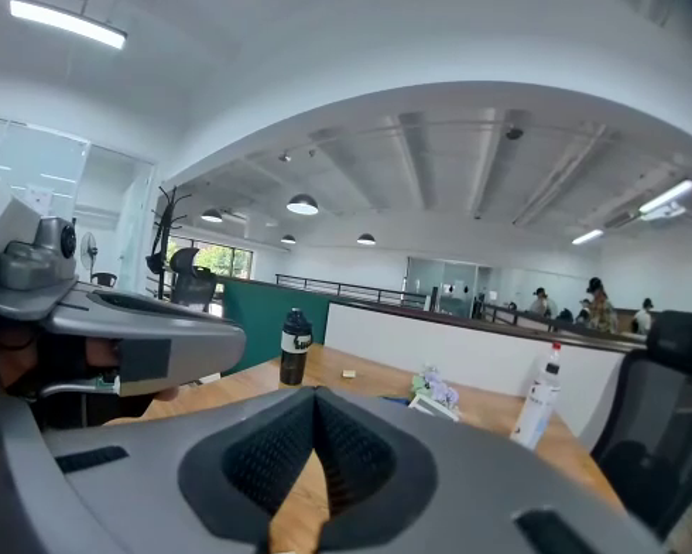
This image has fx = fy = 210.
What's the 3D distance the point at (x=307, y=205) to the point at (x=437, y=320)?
About 283.3 centimeters

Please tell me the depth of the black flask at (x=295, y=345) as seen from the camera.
About 54.1 centimeters

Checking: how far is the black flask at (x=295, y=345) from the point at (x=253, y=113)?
About 188.5 centimeters

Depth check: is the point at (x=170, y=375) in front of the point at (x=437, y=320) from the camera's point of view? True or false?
True

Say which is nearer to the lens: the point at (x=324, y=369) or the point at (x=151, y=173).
The point at (x=324, y=369)

